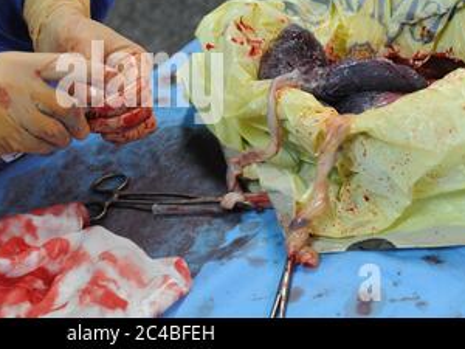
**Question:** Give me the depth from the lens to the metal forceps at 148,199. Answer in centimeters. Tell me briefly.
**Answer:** About 110.2 centimetres from the camera.

